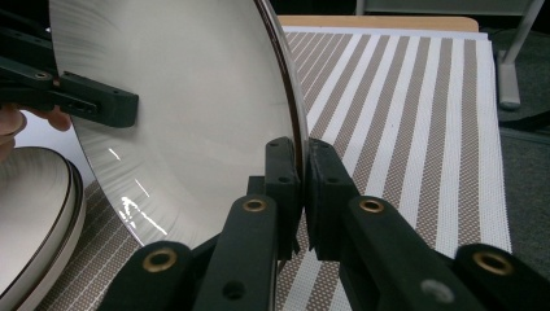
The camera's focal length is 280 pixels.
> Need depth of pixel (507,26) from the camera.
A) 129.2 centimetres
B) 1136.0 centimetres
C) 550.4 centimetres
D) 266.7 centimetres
A
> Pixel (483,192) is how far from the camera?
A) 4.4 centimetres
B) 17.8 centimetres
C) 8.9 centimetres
B
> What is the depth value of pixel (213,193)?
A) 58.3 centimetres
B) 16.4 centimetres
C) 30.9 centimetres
B
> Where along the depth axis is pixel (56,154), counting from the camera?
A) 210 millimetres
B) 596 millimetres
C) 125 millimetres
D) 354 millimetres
A
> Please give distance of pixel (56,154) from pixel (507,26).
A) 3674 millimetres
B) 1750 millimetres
B
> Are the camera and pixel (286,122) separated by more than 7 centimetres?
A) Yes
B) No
A
